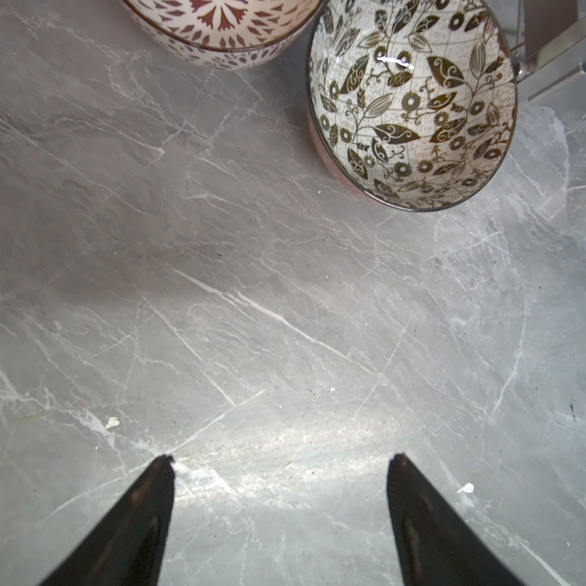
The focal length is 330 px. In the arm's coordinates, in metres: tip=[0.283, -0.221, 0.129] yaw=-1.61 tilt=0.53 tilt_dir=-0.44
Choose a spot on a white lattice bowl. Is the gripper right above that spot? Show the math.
White lattice bowl: at (217, 33)
Spot straight below the gripper: (244, 376)
Error right in the image ≈ -0.016 m
Error up in the image ≈ 0.189 m
Image right, in the arm's axes = (cos(yaw), sin(yaw)) = (cos(-1.61), sin(-1.61)) = (-0.039, -0.999)
Image up, in the arm's axes = (-sin(yaw), cos(yaw)) = (0.999, -0.039)
Move = error right · image right + error up · image up = -0.016 · (-0.039, -0.999) + 0.189 · (0.999, -0.039) = (0.189, 0.009) m
Target = tip + move = (0.283, -0.221) + (0.189, 0.009) = (0.472, -0.212) m
Length of the move = √(0.189² + 0.009²) = 0.189 m
Lined up (within 0.02 m)? 0.189 ≥ 0.02, so no
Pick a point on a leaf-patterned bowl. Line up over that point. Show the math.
Leaf-patterned bowl: at (408, 68)
Spot straight below the gripper: (244, 376)
Error right in the image ≈ 0.102 m
Error up in the image ≈ 0.181 m
Image right, in the arm's axes = (cos(yaw), sin(yaw)) = (cos(-1.61), sin(-1.61)) = (-0.039, -0.999)
Image up, in the arm's axes = (-sin(yaw), cos(yaw)) = (0.999, -0.039)
Move = error right · image right + error up · image up = 0.102 · (-0.039, -0.999) + 0.181 · (0.999, -0.039) = (0.177, -0.109) m
Target = tip + move = (0.283, -0.221) + (0.177, -0.109) = (0.460, -0.330) m
Length of the move = √(0.177² + (-0.109)²) = 0.208 m
Already lined up (within 0.02 m)? 0.208 ≥ 0.02, so no
